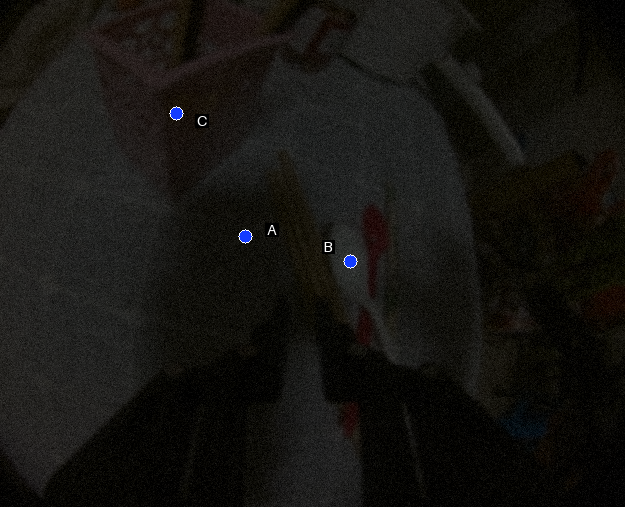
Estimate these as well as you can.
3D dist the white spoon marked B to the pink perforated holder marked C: 13.1 centimetres.
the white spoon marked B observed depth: 15.7 centimetres.
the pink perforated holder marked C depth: 7.1 centimetres.
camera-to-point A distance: 14.9 centimetres.
